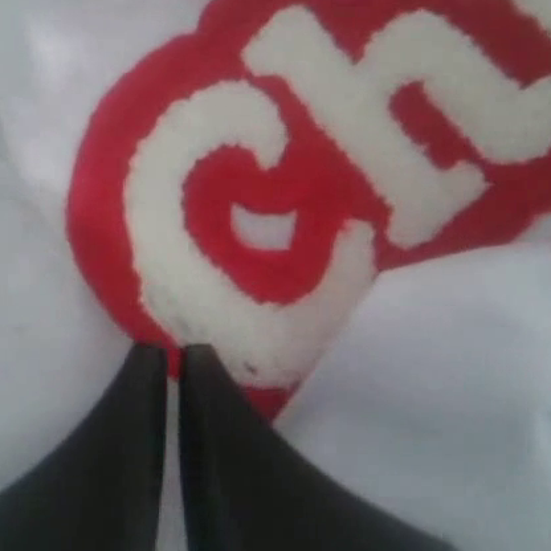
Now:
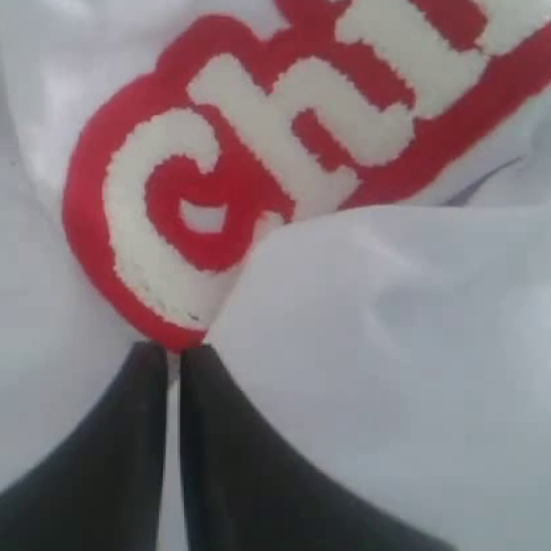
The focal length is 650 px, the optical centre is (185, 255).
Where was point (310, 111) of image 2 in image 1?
[416, 85]
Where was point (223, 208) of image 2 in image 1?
[290, 217]
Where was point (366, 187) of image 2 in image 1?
[496, 192]
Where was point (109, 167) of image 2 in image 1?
[132, 161]
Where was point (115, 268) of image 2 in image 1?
[141, 299]
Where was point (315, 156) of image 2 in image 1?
[423, 148]
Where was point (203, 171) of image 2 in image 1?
[263, 166]
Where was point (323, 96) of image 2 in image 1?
[436, 64]
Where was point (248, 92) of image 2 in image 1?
[328, 58]
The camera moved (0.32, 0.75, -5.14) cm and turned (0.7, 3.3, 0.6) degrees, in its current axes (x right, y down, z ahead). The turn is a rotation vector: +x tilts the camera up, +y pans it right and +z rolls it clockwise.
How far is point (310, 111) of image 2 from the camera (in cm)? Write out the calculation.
Match in image 1: (416, 85)
Lens distortion: small
Without the rotation = (416, 85) rotated by (-0.7, -3.3, -0.6) degrees = (372, 94)
Disparity in x = 372 - 310 = 62 px
Pixels from centre = 372 - 185 = 187 px
Depth = (focal length * move right - pixels from centre * move ahead) / disparity = (650 * 0.32 - 187 * (-5.14)) / 62 = (208 - (-961.18)) / 62 = 1169.18 / 62 = 18.9 cm
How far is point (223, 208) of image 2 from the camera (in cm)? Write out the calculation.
Match in image 1: (290, 217)
Lens distortion: small
Without the rotation = (290, 217) rotated by (-0.7, -3.3, -0.6) degrees = (251, 224)
Disparity in x = 251 - 223 = 28 px
Pixels from centre = 251 - 185 = 66 px
Depth = (focal length * move right - pixels from centre * move ahead) / disparity = (650 * 0.32 - 66 * (-5.14)) / 28 = (208 - (-339.24)) / 28 = 547.24 / 28 = 19.5 cm
